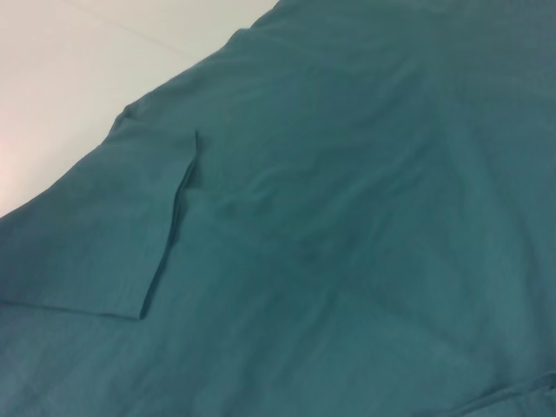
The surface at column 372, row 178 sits 43 centimetres from the camera.
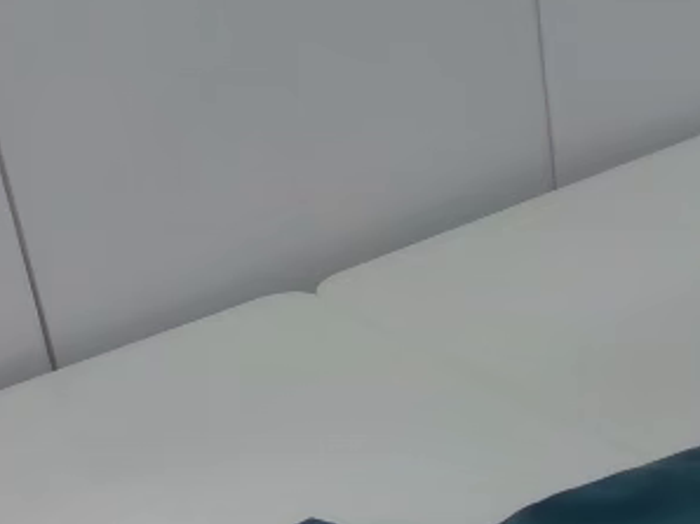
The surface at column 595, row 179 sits 102 centimetres from the camera.
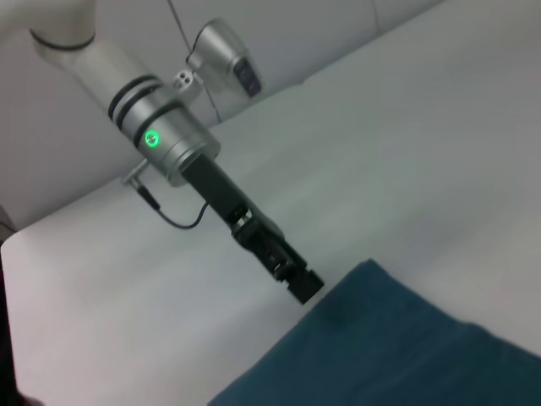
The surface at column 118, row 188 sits 85 centimetres from the camera.
